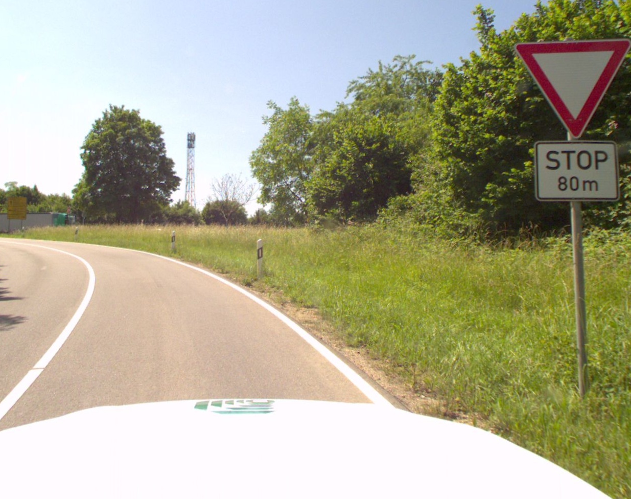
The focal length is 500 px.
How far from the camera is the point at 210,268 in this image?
1531 cm

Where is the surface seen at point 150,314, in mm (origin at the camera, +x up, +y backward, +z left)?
(-993, -7433, 2586)

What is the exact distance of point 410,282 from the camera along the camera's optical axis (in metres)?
10.5

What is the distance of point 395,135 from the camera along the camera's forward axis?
22235 mm

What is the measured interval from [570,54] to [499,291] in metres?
4.83

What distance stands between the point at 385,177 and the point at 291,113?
10010 millimetres

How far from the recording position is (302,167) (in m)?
30.3

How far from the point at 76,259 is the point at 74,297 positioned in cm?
955

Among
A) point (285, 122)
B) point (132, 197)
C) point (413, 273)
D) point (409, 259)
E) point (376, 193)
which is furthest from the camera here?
point (132, 197)

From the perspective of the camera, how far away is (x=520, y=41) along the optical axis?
410 centimetres

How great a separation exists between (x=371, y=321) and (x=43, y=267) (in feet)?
40.4

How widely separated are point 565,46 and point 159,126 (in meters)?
60.3

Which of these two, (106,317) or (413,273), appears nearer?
(106,317)

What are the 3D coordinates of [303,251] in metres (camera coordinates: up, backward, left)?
(-0.04, -17.04, 0.55)

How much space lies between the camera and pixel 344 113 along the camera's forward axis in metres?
26.7

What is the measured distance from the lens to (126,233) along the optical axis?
111ft

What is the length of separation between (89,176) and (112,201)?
399 centimetres

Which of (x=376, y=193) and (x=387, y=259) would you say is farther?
(x=376, y=193)

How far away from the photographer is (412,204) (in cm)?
1813

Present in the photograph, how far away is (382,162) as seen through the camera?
21.4m

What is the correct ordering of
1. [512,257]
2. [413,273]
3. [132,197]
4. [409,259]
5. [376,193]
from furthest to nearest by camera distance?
[132,197], [376,193], [409,259], [413,273], [512,257]

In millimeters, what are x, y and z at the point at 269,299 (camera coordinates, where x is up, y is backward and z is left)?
(-894, -9149, 914)

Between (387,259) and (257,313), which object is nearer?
(257,313)
